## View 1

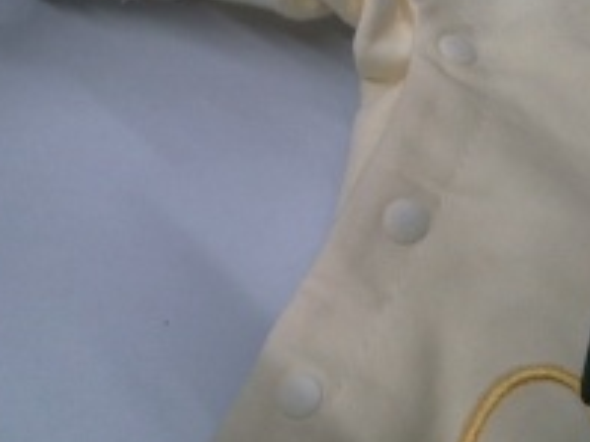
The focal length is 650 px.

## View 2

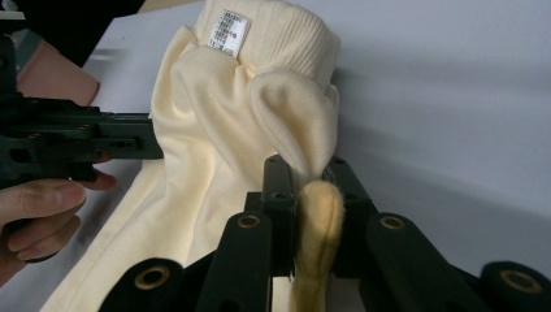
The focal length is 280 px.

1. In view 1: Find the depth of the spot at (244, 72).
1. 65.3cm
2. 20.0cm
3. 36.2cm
2. 20.0cm
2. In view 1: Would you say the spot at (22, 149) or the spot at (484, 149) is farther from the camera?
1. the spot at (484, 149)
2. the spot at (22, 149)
2. the spot at (22, 149)
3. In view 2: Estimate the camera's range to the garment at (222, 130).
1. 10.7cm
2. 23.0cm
1. 10.7cm
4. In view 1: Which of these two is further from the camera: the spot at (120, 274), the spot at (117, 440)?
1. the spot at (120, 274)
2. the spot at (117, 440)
1. the spot at (120, 274)
